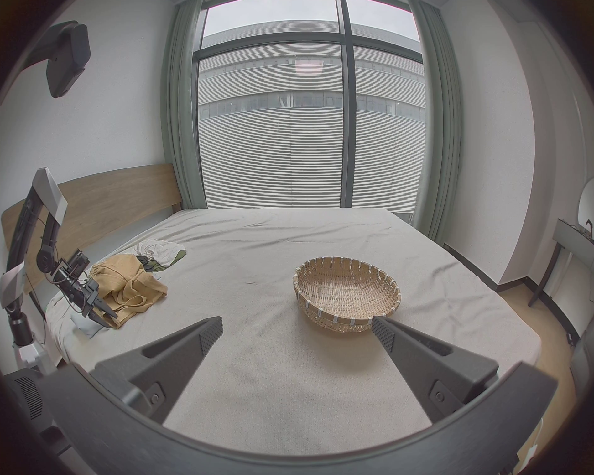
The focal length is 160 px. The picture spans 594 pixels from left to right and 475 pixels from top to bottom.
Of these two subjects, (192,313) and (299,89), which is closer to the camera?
(192,313)

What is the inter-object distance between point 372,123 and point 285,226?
114.8cm

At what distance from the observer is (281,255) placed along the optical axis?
2.174 feet

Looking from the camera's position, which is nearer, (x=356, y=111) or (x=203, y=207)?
(x=356, y=111)

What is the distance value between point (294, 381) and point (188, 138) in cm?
172.4

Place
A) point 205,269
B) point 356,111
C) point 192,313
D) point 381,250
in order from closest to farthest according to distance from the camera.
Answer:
point 192,313, point 205,269, point 381,250, point 356,111

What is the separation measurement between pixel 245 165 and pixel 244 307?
1332mm

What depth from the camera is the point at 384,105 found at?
3.412 feet

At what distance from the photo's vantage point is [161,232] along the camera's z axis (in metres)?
0.90

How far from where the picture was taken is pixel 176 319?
355 mm

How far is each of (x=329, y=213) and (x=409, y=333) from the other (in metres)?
1.19

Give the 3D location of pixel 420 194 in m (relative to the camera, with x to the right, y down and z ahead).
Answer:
(1.118, -0.389, 1.233)

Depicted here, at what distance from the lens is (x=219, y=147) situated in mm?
1316

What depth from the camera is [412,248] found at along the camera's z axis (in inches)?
26.96

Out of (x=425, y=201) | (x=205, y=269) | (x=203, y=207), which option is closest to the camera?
(x=205, y=269)

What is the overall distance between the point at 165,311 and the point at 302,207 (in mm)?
1328

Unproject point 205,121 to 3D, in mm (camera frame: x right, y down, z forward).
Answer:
(-863, -1104, 1213)

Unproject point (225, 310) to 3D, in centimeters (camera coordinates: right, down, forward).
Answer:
(-19.5, 20.0, 40.0)

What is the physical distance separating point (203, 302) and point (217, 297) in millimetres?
45

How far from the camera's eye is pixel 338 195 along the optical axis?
1.48 m

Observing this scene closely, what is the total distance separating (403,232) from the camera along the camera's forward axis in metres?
0.87

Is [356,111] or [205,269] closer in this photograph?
[205,269]

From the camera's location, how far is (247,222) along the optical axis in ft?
3.42
